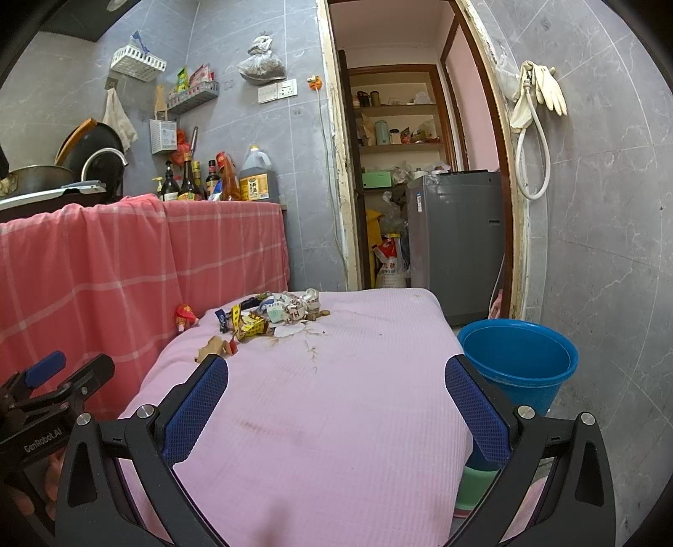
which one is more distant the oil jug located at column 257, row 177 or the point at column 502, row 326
The oil jug located at column 257, row 177 is farther.

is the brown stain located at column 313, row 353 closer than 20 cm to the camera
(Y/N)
N.

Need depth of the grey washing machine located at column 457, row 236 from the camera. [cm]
121.7 cm from the camera.

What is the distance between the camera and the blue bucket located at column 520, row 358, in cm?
About 48.2 cm.

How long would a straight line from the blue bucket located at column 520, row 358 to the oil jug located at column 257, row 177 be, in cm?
About 99.7 cm.

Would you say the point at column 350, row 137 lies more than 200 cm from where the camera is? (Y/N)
N.

